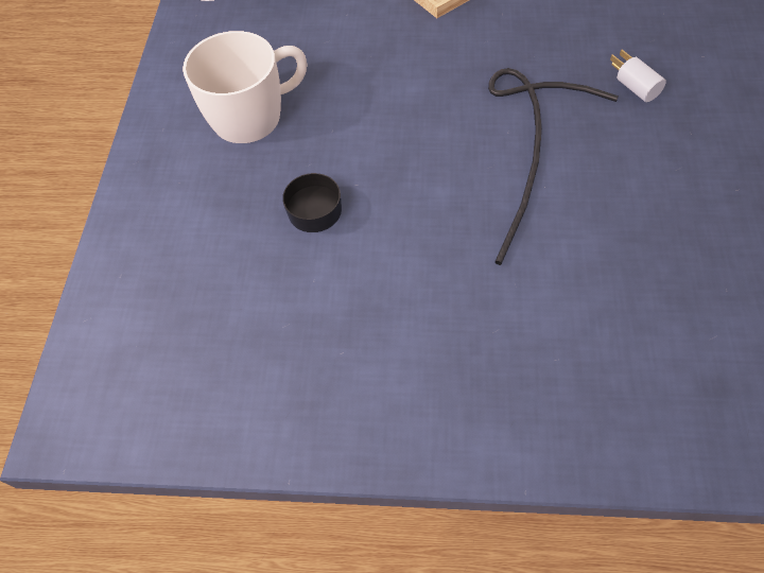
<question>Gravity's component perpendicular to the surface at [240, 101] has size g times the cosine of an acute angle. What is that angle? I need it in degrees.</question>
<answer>89</answer>
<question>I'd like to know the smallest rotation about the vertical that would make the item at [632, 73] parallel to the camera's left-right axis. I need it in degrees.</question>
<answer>57</answer>
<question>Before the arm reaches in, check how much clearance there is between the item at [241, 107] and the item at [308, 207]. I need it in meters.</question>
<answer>0.08</answer>
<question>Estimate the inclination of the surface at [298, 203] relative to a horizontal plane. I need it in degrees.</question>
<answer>0</answer>
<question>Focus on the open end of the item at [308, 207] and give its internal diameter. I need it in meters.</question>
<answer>0.05</answer>
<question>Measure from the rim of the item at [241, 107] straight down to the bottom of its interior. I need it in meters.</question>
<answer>0.07</answer>
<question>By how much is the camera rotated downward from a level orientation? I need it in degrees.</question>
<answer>60</answer>
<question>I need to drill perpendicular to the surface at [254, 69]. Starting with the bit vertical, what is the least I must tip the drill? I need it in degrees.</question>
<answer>83</answer>
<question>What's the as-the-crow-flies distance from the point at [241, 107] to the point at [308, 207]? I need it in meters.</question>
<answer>0.11</answer>
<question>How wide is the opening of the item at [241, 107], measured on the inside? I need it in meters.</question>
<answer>0.08</answer>
